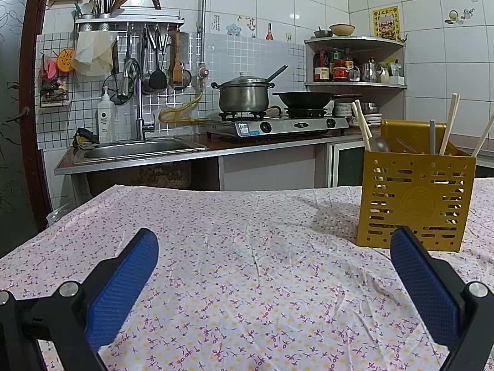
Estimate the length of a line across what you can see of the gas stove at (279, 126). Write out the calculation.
Actual size ≈ 78.5 cm
Opposite edges: (205, 127), (347, 126)
Apparent size = √((347 - 205)² + (127 - 126)²) = 142 px
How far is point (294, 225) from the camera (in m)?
0.42
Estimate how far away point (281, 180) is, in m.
1.34
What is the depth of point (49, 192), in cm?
115.0
